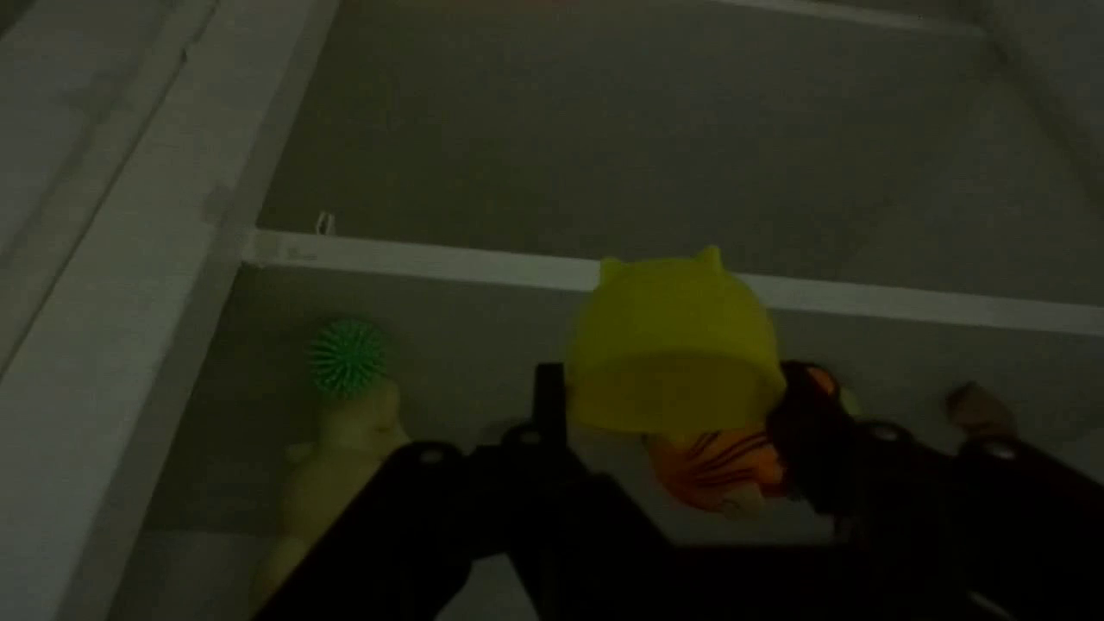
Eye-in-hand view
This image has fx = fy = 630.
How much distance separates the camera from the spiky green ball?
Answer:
29.7 centimeters
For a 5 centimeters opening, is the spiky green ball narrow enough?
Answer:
yes
